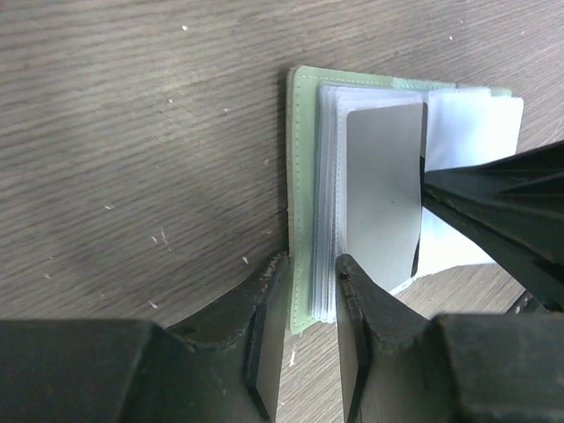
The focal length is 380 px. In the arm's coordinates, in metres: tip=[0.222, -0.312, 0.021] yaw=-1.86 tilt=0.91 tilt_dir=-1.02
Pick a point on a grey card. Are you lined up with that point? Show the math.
Grey card: pixel (384, 129)
Going straight down, the gripper lands at: (301, 256)
Error right in the picture ≈ 0.034 m
Error up in the picture ≈ 0.049 m
Picture right, in the arm's axes = (cos(yaw), sin(yaw)) = (cos(-1.86), sin(-1.86)) = (-0.285, -0.958)
Picture up, in the arm's axes = (-sin(yaw), cos(yaw)) = (0.958, -0.285)
Move = error right × picture right + error up × picture up = 0.034 × (-0.285, -0.958) + 0.049 × (0.958, -0.285) = (0.037, -0.047) m
Target = tip + move = (0.222, -0.312) + (0.037, -0.047) = (0.259, -0.359) m
Length of the move = √(0.037² + (-0.047)²) = 0.060 m
Lined up (within 0.02 m)? 0.060 ≥ 0.02, so no
